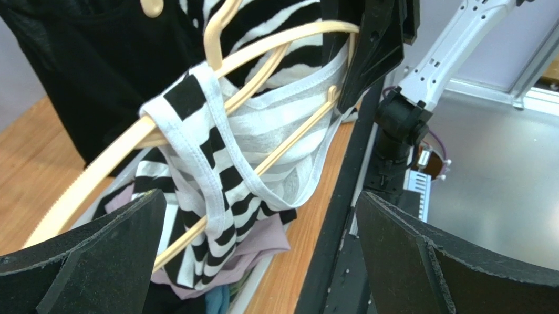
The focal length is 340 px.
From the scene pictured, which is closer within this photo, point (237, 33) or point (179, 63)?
point (179, 63)

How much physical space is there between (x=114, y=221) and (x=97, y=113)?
563mm

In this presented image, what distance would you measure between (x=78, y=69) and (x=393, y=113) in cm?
52.2

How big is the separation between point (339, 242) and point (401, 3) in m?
0.42

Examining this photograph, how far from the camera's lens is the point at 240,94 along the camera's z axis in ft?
0.73

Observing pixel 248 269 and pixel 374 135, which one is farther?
pixel 374 135

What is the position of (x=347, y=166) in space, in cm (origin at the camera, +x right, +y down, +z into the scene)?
(13.3, 1.8, 68.3)

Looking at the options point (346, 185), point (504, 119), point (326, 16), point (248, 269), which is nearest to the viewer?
point (326, 16)

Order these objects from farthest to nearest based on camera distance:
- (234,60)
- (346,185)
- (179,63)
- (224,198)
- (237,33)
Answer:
1. (237,33)
2. (346,185)
3. (179,63)
4. (224,198)
5. (234,60)

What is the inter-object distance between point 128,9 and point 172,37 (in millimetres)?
77

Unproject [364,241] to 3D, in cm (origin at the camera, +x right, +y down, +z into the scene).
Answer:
(3.4, 3.4, 13.8)

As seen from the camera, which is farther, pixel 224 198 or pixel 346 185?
pixel 346 185

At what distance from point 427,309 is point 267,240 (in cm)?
35.8

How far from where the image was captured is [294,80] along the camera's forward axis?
714 mm

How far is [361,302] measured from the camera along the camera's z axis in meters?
0.51

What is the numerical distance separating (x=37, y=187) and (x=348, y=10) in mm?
634

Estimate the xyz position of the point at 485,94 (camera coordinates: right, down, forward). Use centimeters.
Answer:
(48.4, -14.7, 82.5)

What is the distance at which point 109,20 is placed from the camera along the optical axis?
1.676ft

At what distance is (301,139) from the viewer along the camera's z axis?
0.30 metres

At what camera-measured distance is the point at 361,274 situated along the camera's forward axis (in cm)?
54.0

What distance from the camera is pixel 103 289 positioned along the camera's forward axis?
0.09 m

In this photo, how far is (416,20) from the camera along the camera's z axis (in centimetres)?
30.8

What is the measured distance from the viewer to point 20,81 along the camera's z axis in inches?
27.98
